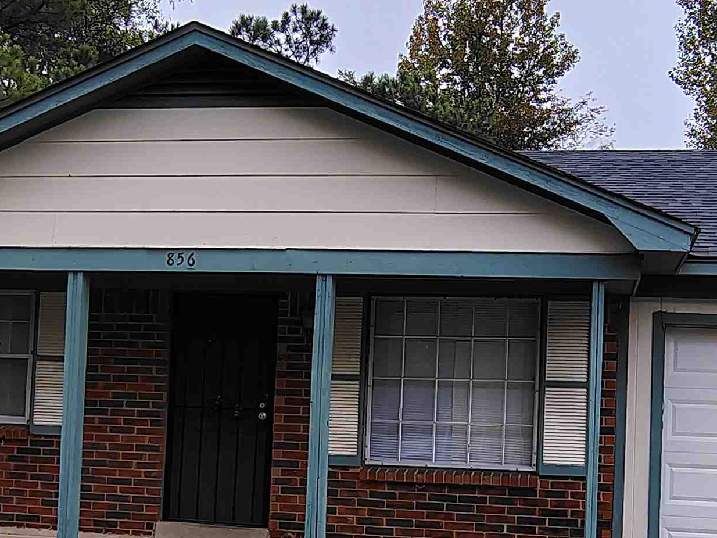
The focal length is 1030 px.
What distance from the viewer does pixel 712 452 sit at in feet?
26.6

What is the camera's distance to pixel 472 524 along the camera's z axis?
823cm

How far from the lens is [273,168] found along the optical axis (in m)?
7.79

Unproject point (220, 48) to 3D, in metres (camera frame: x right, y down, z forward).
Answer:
(-1.00, -1.58, 7.72)

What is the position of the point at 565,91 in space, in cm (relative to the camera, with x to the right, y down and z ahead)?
(624, -527, 3178)

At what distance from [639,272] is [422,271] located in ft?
4.95

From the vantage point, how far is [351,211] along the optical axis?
760cm

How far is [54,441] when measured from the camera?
8.94 metres

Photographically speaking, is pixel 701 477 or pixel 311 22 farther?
pixel 311 22

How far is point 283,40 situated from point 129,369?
16917 millimetres

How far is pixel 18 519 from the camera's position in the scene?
8.92m

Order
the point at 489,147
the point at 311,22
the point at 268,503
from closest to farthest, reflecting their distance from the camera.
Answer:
the point at 489,147 → the point at 268,503 → the point at 311,22

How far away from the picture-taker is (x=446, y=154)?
7.48m

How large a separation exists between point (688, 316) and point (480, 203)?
2.10m

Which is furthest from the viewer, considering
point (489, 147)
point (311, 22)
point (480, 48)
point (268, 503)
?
point (480, 48)

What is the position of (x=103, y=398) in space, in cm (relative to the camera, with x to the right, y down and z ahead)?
(-221, 113, 891)

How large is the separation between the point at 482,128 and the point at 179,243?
22016 mm

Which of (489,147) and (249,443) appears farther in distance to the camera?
(249,443)

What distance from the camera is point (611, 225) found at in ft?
23.3

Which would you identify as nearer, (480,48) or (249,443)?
(249,443)

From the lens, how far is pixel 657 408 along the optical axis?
26.7 ft

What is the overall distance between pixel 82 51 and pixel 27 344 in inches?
503

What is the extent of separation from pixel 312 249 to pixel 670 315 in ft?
9.65
